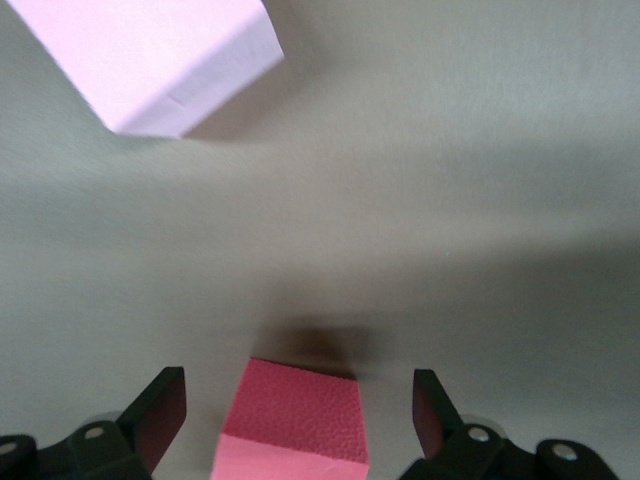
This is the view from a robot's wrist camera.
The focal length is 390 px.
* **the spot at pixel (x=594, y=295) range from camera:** 197 millimeters
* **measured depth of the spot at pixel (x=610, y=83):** 174 millimeters
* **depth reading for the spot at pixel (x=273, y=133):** 180 millimeters
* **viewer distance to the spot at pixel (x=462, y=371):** 207 millimeters
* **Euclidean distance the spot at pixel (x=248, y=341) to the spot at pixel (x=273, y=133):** 107 millimeters
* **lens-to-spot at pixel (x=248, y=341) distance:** 204 millimeters
